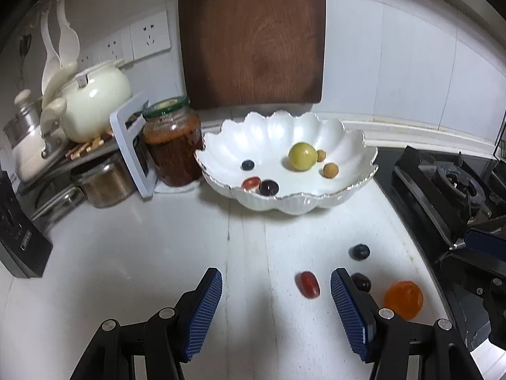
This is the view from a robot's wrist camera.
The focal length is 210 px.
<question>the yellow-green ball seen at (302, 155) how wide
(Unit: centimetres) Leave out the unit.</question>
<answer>4.6</answer>
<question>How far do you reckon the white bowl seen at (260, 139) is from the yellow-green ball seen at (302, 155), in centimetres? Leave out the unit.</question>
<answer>12.1</answer>
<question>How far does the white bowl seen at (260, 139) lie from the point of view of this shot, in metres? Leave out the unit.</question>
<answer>0.411</answer>
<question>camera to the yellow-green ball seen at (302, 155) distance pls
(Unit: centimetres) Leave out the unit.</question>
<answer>33.4</answer>
